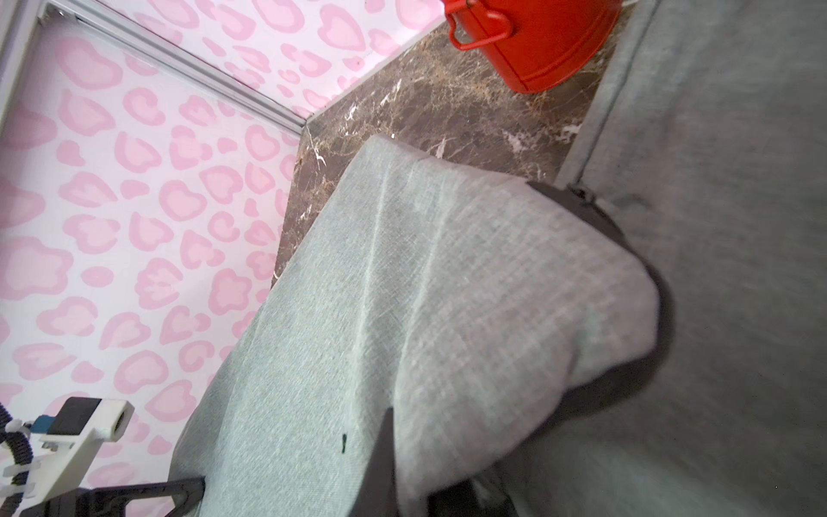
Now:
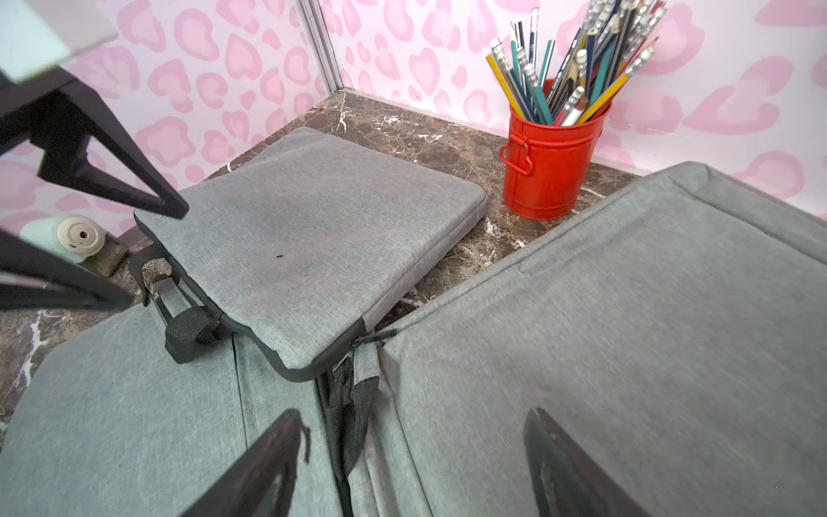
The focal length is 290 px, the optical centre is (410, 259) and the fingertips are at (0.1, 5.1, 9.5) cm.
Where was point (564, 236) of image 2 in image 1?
[633, 73]
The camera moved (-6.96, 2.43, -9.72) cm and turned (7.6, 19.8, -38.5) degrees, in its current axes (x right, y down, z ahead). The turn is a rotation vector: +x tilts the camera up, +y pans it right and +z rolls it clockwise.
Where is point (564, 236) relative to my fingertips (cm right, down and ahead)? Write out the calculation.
Same point in image 1: (633, 73)
Lens distortion: small, but non-square pixels can throw off triangulation
Estimated depth ≈ 26.8 cm
Right of the camera = (x - centre x) × depth / focal length = (564 - 410) × 26.8 / 290 = 14.2 cm
Down from the camera = (y - centre y) × depth / focal length = (236 - 259) × 26.8 / 290 = -2.1 cm
From the fingertips = (right, down, depth) - fingertips = (14.2, -2.1, 26.8) - (0.1, 5.1, 9.5) = (14.1, -7.2, 17.3) cm
Between the fingers? no
